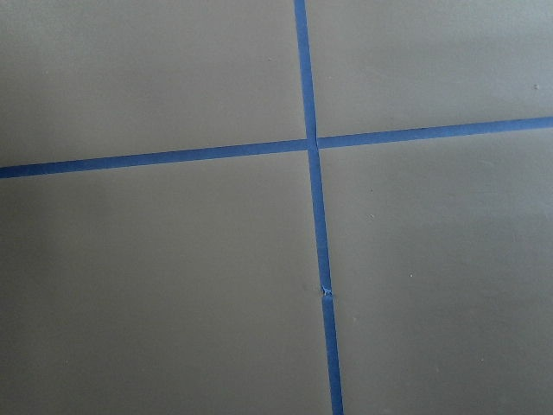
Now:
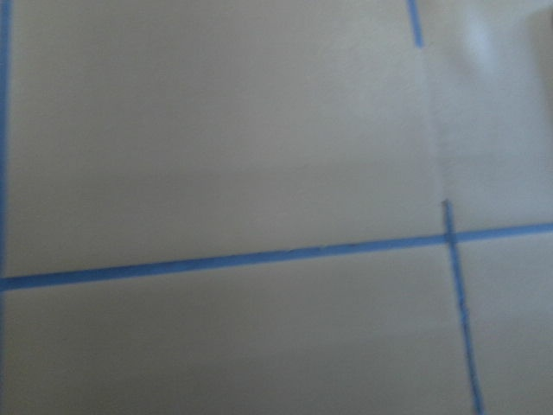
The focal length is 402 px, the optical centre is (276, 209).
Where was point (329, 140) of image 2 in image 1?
out of view
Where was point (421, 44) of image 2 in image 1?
out of view
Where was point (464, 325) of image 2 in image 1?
out of view
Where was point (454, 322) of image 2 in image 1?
out of view
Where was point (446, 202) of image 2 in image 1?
out of view
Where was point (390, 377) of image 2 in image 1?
out of view
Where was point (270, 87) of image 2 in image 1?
out of view
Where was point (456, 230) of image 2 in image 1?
out of view
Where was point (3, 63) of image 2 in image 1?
out of view
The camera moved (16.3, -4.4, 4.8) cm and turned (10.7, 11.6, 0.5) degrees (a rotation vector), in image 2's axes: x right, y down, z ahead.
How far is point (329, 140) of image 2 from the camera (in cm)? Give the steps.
In image 1: out of view, so can't triangulate
Depth by eye ≈ 39.5 cm
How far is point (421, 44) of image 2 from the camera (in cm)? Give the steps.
In image 1: out of view, so can't triangulate
Depth by eye ≈ 43.7 cm
